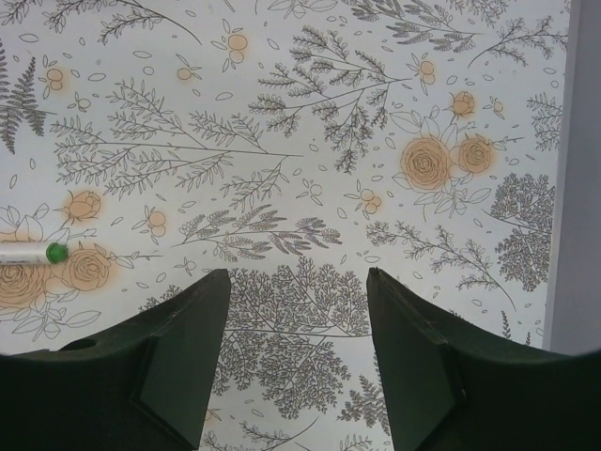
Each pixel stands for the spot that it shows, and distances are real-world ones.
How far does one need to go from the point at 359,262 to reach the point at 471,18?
0.207m

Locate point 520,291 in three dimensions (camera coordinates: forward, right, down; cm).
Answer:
(27.9, 16.8, 4.7)

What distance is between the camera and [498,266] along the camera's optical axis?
0.906ft

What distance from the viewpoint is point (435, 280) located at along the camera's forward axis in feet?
0.876

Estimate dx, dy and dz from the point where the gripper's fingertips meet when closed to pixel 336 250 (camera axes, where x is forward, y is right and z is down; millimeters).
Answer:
(106, 26, -5)

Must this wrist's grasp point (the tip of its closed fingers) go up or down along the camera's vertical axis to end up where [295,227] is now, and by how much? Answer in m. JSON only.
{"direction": "up", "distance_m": 0.020}

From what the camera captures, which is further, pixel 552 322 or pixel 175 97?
pixel 552 322

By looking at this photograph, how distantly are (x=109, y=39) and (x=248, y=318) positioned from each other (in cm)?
20.1

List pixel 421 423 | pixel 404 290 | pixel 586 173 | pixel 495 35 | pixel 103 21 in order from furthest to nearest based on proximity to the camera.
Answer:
pixel 586 173 > pixel 495 35 > pixel 103 21 > pixel 404 290 > pixel 421 423

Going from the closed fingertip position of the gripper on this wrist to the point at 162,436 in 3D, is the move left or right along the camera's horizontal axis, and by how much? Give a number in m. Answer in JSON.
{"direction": "left", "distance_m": 0.029}

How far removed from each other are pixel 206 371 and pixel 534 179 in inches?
11.16

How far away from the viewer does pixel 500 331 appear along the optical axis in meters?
0.275

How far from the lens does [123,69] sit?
0.773ft

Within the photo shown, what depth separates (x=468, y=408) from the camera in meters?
0.061

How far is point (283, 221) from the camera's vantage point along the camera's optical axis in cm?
25.0

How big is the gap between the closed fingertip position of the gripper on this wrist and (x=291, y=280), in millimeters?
101

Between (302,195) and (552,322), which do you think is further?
(552,322)

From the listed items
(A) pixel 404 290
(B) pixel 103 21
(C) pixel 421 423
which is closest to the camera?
(C) pixel 421 423

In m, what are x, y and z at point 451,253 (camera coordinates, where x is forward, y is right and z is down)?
(0.270, 0.110, 0.017)

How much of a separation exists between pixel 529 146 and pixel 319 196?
6.79 inches

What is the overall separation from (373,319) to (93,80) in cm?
22.5

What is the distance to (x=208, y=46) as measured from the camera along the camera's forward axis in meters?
0.245

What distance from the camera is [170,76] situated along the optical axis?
0.790 feet

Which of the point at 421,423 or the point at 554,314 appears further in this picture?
the point at 554,314

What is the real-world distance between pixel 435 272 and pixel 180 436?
21.8 cm

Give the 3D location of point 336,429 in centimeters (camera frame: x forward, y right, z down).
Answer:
(25.1, 2.4, 13.7)

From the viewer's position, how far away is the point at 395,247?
263mm
